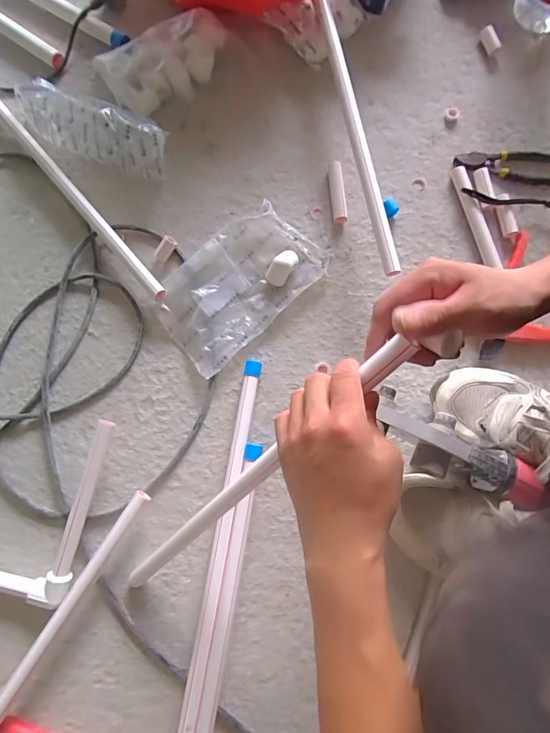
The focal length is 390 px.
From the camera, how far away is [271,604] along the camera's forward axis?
0.515 meters

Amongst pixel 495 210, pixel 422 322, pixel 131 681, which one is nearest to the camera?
pixel 422 322

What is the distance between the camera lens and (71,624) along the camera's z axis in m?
0.514

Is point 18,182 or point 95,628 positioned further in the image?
point 18,182

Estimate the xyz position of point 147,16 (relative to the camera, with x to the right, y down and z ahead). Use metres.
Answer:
(-0.231, -0.634, 0.700)

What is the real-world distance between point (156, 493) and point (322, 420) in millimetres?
339

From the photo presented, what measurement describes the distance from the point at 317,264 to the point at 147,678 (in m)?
0.591

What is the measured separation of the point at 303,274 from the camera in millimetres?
577

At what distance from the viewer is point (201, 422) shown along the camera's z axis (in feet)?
1.806

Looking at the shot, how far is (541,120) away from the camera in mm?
632

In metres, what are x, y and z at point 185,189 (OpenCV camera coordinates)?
(-0.141, -0.278, 0.613)

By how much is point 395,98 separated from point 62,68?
1.798 feet

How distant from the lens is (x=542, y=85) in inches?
25.25

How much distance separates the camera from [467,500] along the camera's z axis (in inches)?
18.34

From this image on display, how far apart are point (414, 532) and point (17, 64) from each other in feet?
3.057

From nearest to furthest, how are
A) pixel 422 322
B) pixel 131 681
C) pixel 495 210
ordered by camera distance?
pixel 422 322
pixel 131 681
pixel 495 210

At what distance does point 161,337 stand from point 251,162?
0.309 metres

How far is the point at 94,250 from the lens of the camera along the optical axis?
0.601 m

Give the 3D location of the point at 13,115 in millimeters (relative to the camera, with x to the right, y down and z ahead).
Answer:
(-409, -393, 612)

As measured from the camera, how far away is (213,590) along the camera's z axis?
520mm

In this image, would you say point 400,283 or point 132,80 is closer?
point 400,283

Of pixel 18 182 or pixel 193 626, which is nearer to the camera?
pixel 193 626

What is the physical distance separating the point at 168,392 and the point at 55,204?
1.115 ft
